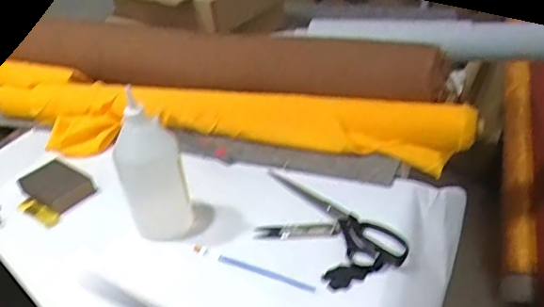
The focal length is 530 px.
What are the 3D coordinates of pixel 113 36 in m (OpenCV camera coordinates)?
(-0.344, -0.254, 1.152)

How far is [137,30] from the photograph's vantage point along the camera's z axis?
3.717ft

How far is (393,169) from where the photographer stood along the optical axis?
0.749 m

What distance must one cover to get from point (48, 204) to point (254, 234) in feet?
0.978

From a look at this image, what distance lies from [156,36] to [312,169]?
1.723 ft

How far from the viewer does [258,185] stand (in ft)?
2.508

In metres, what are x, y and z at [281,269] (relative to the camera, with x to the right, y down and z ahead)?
(0.012, 0.143, 0.656)

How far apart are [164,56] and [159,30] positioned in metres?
0.060

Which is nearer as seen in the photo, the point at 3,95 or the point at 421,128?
the point at 421,128

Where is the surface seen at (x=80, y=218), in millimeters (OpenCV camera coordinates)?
(-263, 88, 729)

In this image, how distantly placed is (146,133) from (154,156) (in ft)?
0.107

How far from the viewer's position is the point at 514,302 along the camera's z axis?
136.9 centimetres

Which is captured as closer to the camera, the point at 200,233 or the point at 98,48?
the point at 200,233

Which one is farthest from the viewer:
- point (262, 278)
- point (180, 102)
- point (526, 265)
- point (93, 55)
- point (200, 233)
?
point (526, 265)

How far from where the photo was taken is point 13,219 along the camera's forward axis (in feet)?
2.415

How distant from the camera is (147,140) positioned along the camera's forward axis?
24.82 inches

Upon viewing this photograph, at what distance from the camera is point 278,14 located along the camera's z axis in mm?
1136

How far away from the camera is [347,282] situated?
0.591 m

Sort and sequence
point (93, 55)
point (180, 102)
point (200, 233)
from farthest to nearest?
point (93, 55)
point (180, 102)
point (200, 233)

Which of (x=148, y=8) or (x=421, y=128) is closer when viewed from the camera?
(x=421, y=128)

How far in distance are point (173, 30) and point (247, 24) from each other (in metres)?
0.164

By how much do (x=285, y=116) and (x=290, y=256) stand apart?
0.957 ft

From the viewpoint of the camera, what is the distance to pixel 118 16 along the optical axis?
113.4cm
